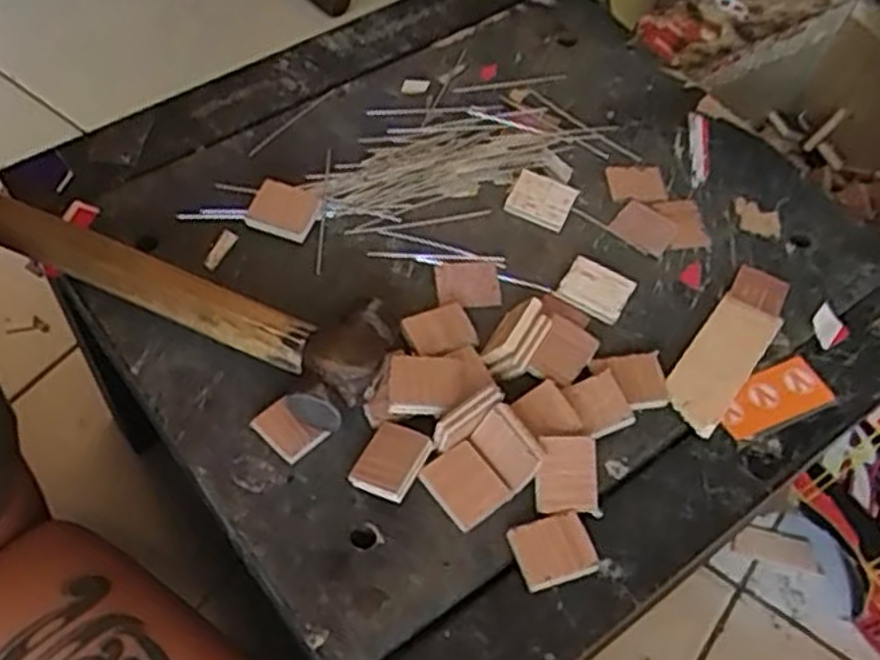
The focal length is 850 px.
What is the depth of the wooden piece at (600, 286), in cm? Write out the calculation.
Edges: (566, 273), (624, 307)
True size ≈ 2.6 cm
Size in the image = sqrt((624 - 566)^2 + (307 - 273)^2) = 67 px
Distance = focal length * true size / size in the image = 850 * 2.6 / 67 = 33.0 cm
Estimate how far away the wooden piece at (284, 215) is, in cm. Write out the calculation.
Edges: (253, 198), (318, 219)
True size ≈ 2.7 cm
Size in the image = sqrt((318 - 253)^2 + (219 - 198)^2) = 68 px
Distance = focal length * true size / size in the image = 850 * 2.7 / 68 = 33.8 cm
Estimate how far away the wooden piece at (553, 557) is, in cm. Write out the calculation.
Edges: (516, 564), (590, 537)
True size ≈ 2.5 cm
Size in the image = sqrt((590 - 516)^2 + (564 - 537)^2) = 79 px
Distance = focal length * true size / size in the image = 850 * 2.5 / 79 = 26.9 cm
